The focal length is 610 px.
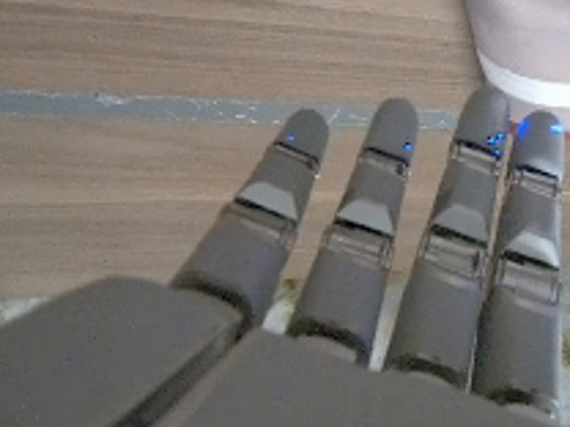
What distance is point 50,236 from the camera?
0.415 metres

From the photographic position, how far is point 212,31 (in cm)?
24.8

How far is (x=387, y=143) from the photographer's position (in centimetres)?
14.3

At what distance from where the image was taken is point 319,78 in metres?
0.277

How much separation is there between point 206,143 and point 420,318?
22.9 centimetres

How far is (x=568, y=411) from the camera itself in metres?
0.477

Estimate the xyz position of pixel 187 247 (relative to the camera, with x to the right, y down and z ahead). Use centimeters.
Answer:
(-5.9, 2.2, 45.1)

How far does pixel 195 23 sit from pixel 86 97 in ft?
0.212

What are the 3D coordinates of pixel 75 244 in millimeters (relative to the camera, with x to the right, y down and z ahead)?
(-119, 19, 430)

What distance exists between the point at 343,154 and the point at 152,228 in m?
0.136

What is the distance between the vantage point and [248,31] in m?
0.248

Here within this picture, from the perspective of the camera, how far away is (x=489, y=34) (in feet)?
0.729

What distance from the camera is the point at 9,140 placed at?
31.5cm

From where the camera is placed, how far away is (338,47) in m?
0.257

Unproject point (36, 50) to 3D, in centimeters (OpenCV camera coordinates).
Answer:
(-8.2, -5.4, 25.8)
